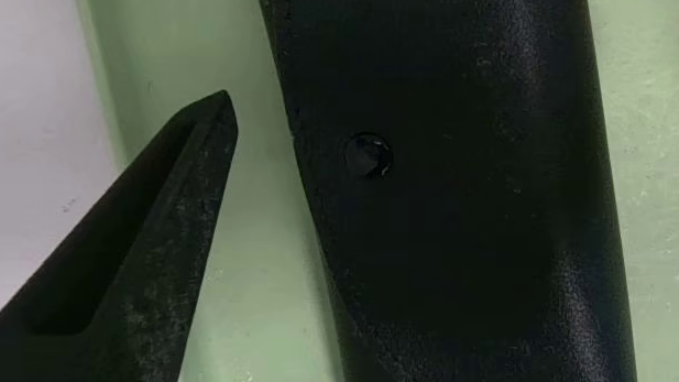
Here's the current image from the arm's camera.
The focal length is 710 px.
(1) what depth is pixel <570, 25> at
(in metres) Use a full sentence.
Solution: The depth of pixel <570, 25> is 0.136 m.
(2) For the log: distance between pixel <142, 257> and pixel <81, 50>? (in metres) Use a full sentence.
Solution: A string stretched from pixel <142, 257> to pixel <81, 50> would measure 0.113 m.
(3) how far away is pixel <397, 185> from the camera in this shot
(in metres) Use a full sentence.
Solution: From the viewpoint of this photo, pixel <397, 185> is 0.149 m away.
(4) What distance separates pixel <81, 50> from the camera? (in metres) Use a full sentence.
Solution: The distance between the lens and pixel <81, 50> is 0.183 m.
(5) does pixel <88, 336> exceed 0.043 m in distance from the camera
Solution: Yes.
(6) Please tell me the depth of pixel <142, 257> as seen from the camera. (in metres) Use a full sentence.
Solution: The camera sees pixel <142, 257> at a depth of 0.087 m.
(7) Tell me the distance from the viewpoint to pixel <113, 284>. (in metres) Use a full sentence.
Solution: Measured from the camera, pixel <113, 284> is 0.083 m away.
